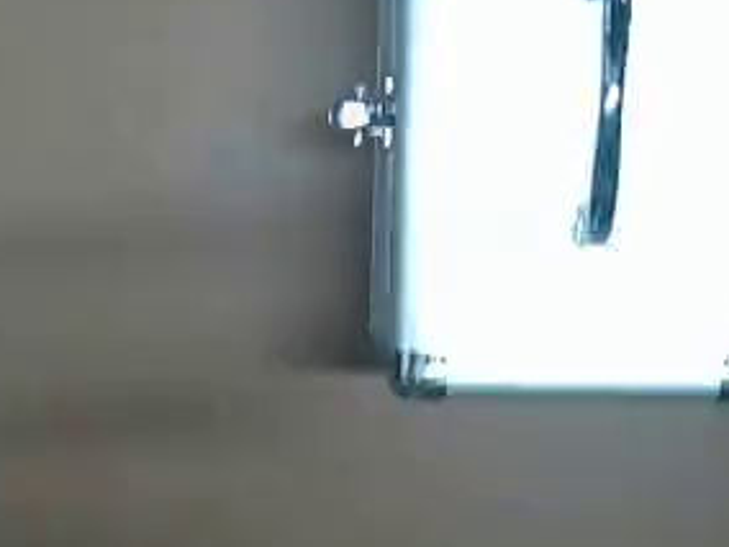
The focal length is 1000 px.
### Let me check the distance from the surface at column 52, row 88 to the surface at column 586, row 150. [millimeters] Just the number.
292

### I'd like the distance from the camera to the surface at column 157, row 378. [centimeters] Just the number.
58.1

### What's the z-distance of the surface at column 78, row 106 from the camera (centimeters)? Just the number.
56.3

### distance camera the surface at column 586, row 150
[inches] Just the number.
19.2

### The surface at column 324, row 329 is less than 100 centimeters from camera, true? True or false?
true

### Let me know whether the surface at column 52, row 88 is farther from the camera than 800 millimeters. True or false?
false

